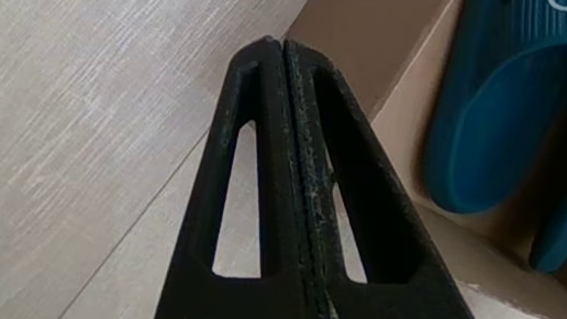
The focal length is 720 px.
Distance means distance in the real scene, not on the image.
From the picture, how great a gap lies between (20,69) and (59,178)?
2.83 inches

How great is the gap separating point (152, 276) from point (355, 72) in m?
0.196

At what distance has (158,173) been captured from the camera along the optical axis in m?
0.445

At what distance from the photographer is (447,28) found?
18.63 inches

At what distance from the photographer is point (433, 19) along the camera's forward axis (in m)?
0.357

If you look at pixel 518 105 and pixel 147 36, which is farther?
pixel 518 105

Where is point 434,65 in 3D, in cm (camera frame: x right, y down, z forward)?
(9.9, -6.3, 48.3)

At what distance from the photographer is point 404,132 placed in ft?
1.602

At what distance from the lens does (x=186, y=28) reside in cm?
41.4

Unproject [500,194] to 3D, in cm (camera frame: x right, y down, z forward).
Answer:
(15.3, 2.3, 53.0)

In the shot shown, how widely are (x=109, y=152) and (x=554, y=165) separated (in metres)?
0.343

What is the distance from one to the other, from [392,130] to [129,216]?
180 mm

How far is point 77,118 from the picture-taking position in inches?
16.07

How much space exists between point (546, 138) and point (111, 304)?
0.332m

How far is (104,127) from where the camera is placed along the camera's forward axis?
417 millimetres

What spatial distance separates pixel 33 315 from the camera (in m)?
0.446

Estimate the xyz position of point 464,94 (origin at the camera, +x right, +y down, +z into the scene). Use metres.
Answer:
(0.115, -0.043, 0.470)

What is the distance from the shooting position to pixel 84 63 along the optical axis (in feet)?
1.300

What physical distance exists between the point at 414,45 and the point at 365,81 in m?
0.032
